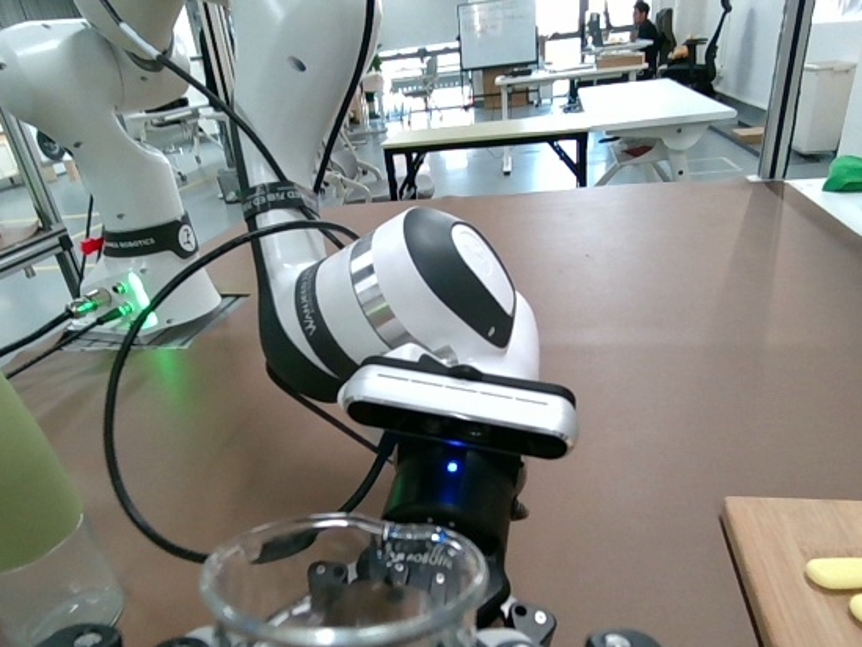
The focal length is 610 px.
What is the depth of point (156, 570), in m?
0.463
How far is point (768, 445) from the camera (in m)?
0.511
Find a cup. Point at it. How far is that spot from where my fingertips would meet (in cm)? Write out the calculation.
Where the fingertips would meet: at (370, 600), depth: about 16.4 cm
Cup: at (346, 613), depth: about 13.6 cm
Ahead = object depth - fingertip depth = 13.6 - 16.4 = -2.8 cm
Right of the fingertips: about -0.4 cm
Down from the fingertips: about -0.7 cm
Distance = sqrt(ahead^2 + right^2 + down^2) = sqrt((-2.8)^2 + (-0.4)^2 + (-0.7)^2) = 2.9 cm
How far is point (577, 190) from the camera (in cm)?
135.4
